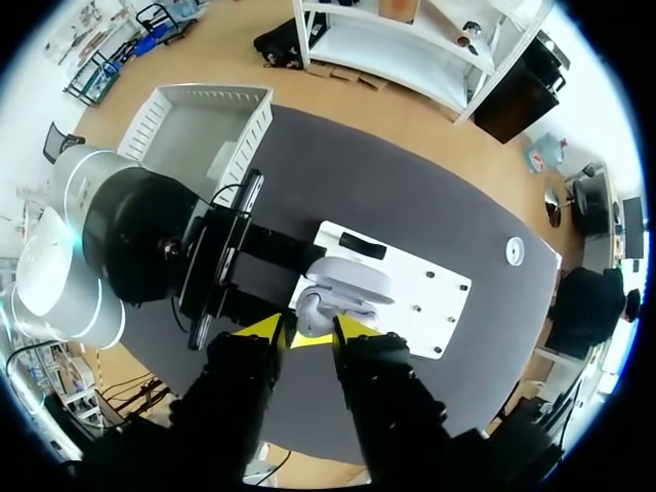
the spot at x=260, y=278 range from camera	33.8 cm
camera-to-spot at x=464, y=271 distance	32.3 cm
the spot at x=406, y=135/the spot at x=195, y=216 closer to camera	the spot at x=195, y=216
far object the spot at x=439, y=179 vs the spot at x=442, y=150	the spot at x=442, y=150
